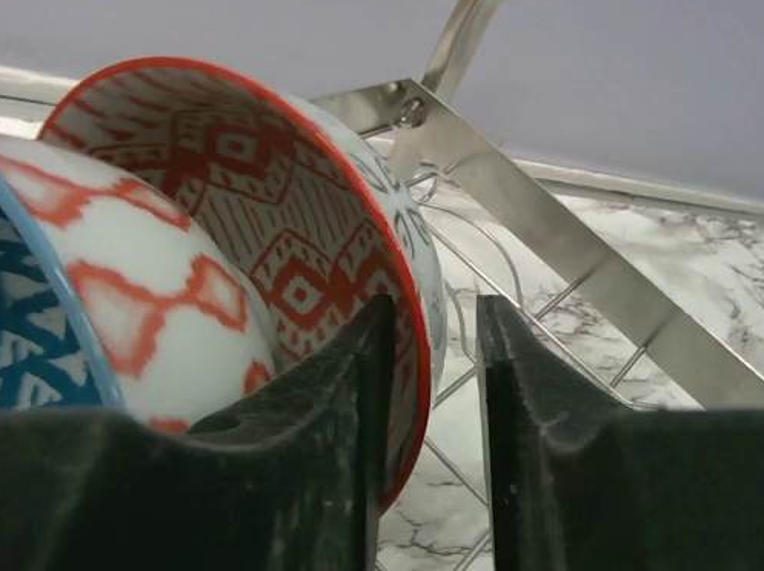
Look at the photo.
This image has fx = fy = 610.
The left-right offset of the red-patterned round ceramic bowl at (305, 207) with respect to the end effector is 3.5 cm to the left.
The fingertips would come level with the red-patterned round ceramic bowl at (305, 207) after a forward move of 2.8 cm.
